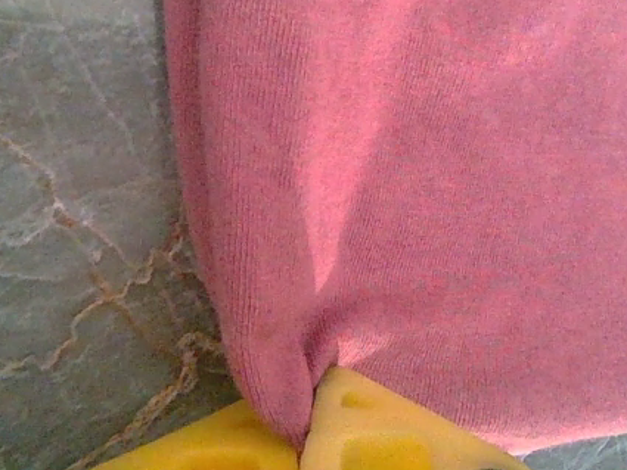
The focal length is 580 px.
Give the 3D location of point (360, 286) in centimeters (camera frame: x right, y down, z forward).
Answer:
(0.8, 0.8, 9.4)

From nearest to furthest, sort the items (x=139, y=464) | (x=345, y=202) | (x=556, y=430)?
(x=139, y=464)
(x=345, y=202)
(x=556, y=430)

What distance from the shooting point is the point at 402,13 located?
0.088 meters

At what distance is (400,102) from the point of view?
0.093 meters

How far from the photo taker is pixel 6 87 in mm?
72

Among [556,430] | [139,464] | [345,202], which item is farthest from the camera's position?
[556,430]

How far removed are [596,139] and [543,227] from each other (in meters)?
0.021

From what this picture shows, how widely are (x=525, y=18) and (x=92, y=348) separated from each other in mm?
89

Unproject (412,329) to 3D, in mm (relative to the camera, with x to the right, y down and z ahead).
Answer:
(17, 16, 100)

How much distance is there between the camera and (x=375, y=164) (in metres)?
0.093

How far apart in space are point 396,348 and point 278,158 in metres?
0.040

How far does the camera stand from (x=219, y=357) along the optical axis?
0.307ft

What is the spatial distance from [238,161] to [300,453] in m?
0.038

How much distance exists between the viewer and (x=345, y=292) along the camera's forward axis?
0.306 ft

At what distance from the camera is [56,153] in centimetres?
7.6

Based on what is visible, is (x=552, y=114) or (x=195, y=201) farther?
(x=552, y=114)

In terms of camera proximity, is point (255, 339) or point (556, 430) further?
point (556, 430)

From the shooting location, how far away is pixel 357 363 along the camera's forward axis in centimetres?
9.7

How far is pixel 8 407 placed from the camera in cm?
8.1

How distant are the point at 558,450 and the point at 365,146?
87 mm

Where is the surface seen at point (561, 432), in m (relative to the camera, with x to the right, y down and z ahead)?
(0.048, 0.038, 0.116)

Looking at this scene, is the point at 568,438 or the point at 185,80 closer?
the point at 185,80

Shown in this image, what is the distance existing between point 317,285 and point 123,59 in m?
0.043
